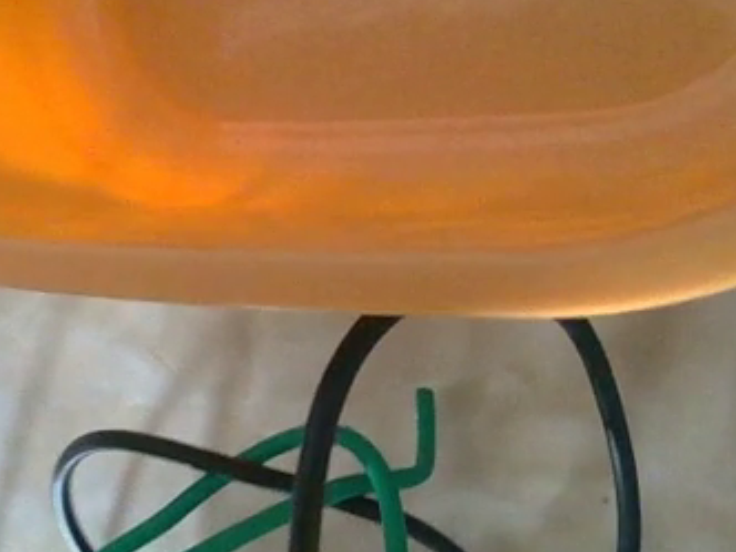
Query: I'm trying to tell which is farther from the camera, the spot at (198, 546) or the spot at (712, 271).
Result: The spot at (198, 546).
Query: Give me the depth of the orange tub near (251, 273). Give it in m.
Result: 0.084 m.
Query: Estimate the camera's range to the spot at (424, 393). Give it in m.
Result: 0.145 m.
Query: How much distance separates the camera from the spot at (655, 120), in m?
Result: 0.128 m.
